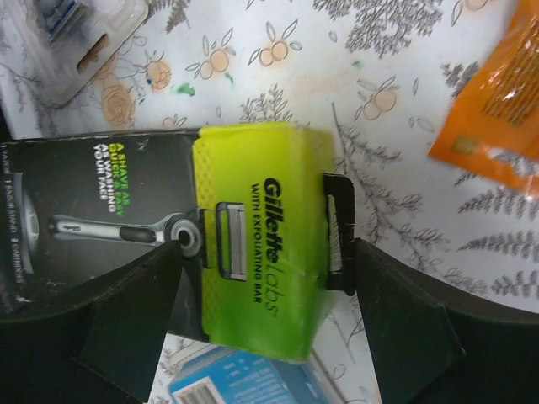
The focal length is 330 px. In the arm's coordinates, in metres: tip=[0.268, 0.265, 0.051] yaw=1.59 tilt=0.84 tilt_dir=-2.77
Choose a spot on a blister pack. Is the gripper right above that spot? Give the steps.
Blister pack: pixel (70, 35)
Going straight down, the gripper lands at: (266, 248)
Gap right in the image ≈ -0.161 m
Gap up in the image ≈ 0.129 m
Image right, in the arm's axes = (cos(yaw), sin(yaw)) = (cos(1.59), sin(1.59)) = (-0.019, 1.000)
Image up, in the arm's axes = (-sin(yaw), cos(yaw)) = (-1.000, -0.019)
Move = gap right × image right + gap up × image up = -0.161 × (-0.019, 1.000) + 0.129 × (-1.000, -0.019) = (-0.126, -0.163) m
New position = tip + move = (0.268, 0.265) + (-0.126, -0.163) = (0.142, 0.102) m
Distance to move = √((-0.126)² + (-0.163)²) = 0.206 m
Lined up (within 0.02 m)? 0.206 ≥ 0.02, so no
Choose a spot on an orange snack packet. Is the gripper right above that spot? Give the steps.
Orange snack packet: pixel (493, 119)
Going straight down, the gripper lands at: (266, 248)
Gap right in the image ≈ 0.091 m
Gap up in the image ≈ 0.056 m
Image right, in the arm's axes = (cos(yaw), sin(yaw)) = (cos(1.59), sin(1.59)) = (-0.019, 1.000)
Image up, in the arm's axes = (-sin(yaw), cos(yaw)) = (-1.000, -0.019)
Move = gap right × image right + gap up × image up = 0.091 × (-0.019, 1.000) + 0.056 × (-1.000, -0.019) = (-0.058, 0.090) m
New position = tip + move = (0.268, 0.265) + (-0.058, 0.090) = (0.210, 0.355) m
Distance to move = √((-0.058)² + 0.090²) = 0.107 m
Lined up (within 0.02 m)? 0.107 ≥ 0.02, so no
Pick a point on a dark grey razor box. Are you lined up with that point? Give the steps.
Dark grey razor box: pixel (93, 201)
Going straight down, the gripper lands at: (266, 248)
Gap right in the image ≈ -0.088 m
Gap up in the image ≈ 0.020 m
Image right, in the arm's axes = (cos(yaw), sin(yaw)) = (cos(1.59), sin(1.59)) = (-0.019, 1.000)
Image up, in the arm's axes = (-sin(yaw), cos(yaw)) = (-1.000, -0.019)
Move = gap right × image right + gap up × image up = -0.088 × (-0.019, 1.000) + 0.020 × (-1.000, -0.019) = (-0.018, -0.088) m
New position = tip + move = (0.268, 0.265) + (-0.018, -0.088) = (0.250, 0.177) m
Distance to move = √((-0.018)² + (-0.088)²) = 0.090 m
Lined up (within 0.02 m)? 0.090 ≥ 0.02, so no
